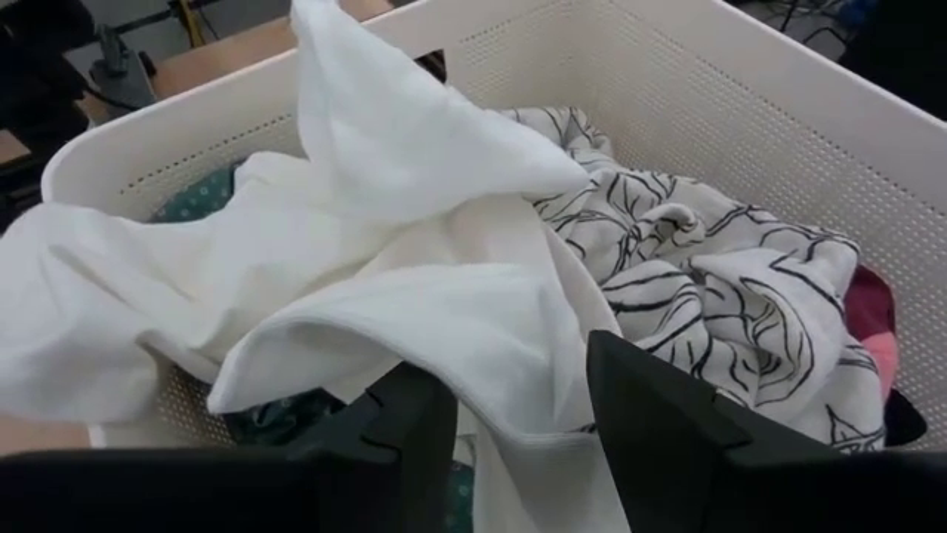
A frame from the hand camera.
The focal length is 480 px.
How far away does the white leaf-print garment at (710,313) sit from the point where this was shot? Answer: 0.142 metres
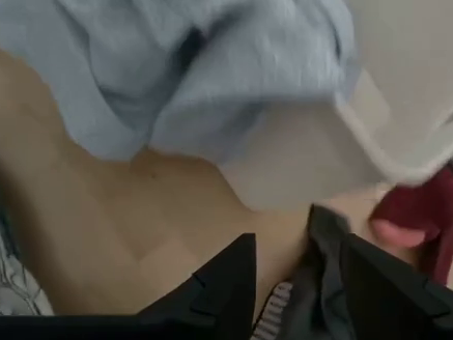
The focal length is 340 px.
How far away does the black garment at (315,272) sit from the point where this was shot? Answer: 0.365 metres
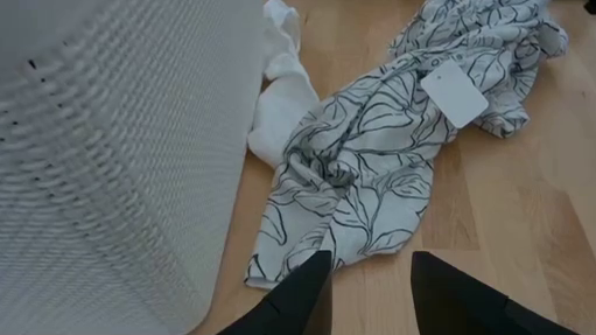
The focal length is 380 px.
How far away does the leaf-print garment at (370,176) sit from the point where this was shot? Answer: 0.283 metres
